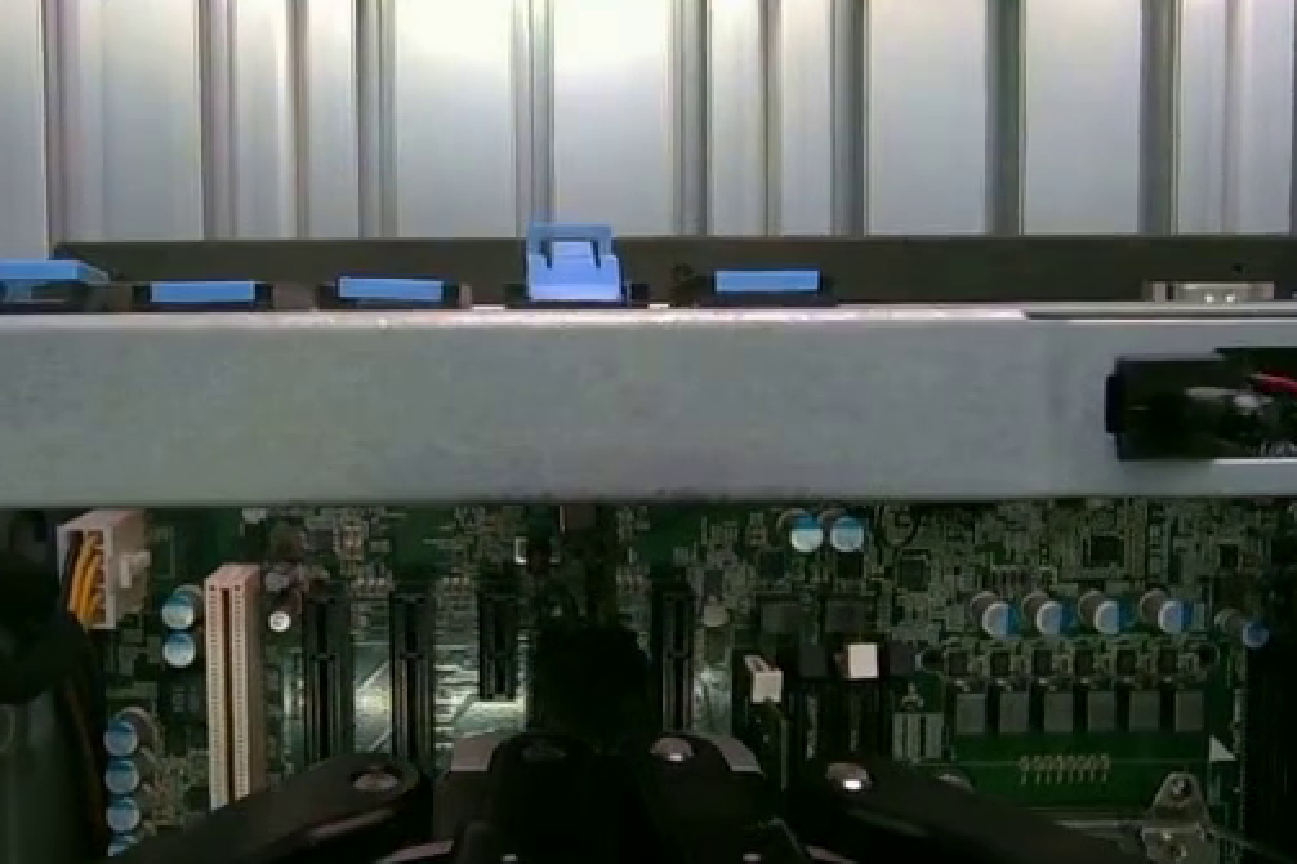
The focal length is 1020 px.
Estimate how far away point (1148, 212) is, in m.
0.257
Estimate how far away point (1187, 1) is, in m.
0.256
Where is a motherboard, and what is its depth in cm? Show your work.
Location: (1037, 651)
Endpoints: (107, 679), (1244, 660)
Apparent size = √((1244 - 107)² + (679 - 660)²) = 1137 px
Actual size ≈ 27.3 cm
Distance from the camera = focal length · actual size / apparent size = 1020 · 27.3 / 1137 = 24.5 cm
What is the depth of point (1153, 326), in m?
0.089
